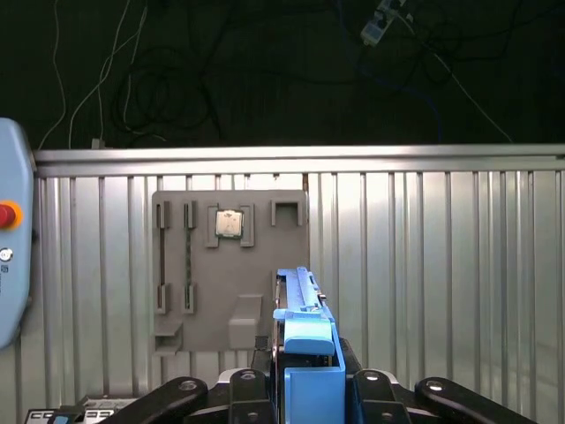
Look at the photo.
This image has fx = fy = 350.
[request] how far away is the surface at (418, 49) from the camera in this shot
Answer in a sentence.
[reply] The surface at (418, 49) lies at roughly 1.334 m from the camera.
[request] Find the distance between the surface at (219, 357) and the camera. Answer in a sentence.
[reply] Relative to the camera, the surface at (219, 357) sits at a depth of 0.477 m.
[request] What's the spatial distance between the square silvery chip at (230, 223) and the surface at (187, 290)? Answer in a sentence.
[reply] A string stretched from the square silvery chip at (230, 223) to the surface at (187, 290) would measure 0.103 m.
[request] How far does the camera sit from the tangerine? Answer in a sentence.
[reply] I can't see the tangerine here.
